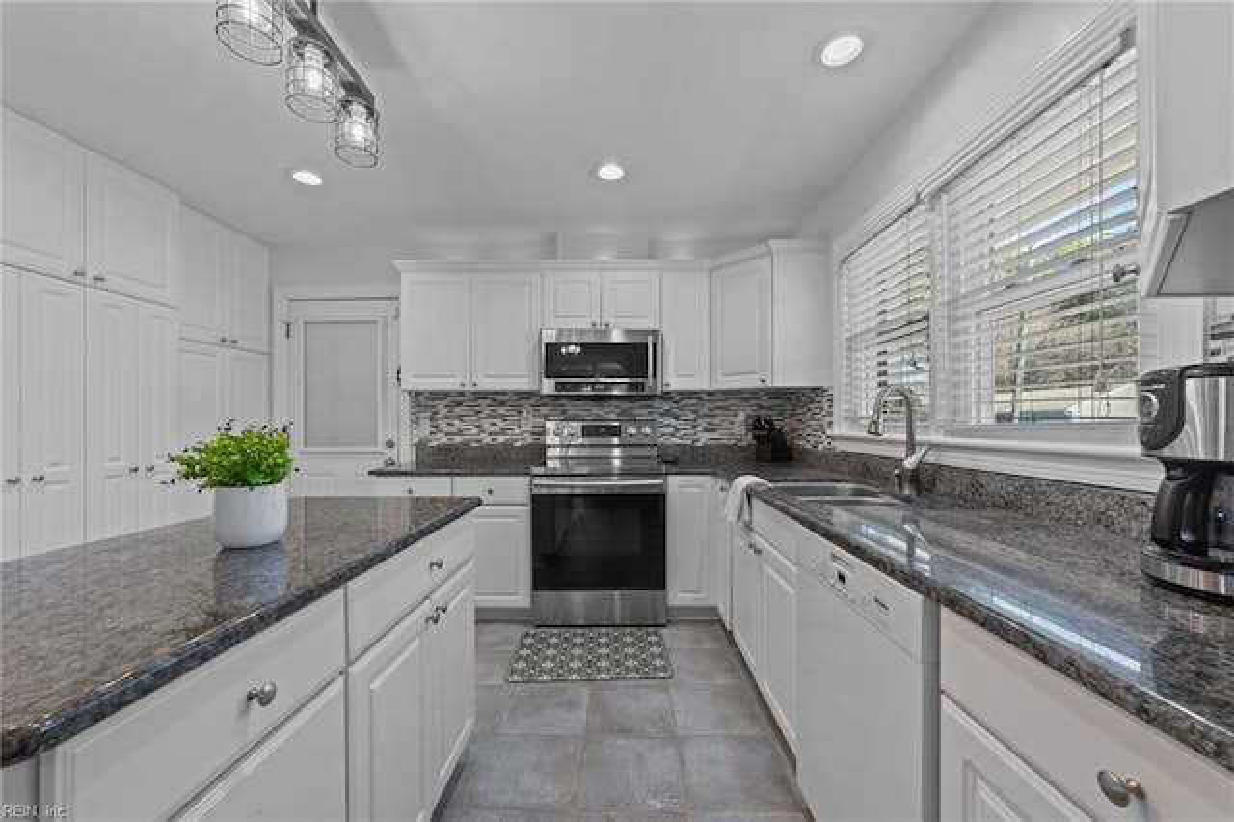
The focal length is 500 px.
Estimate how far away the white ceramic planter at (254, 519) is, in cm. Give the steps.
Edge pixels: (212, 515), (288, 515)
Physical size ≈ 15.9 cm
Size in the image = 288 - 212 = 76 px
Distance = focal length · physical size / size in the image = 500 · 15.9 / 76 = 104.6 cm
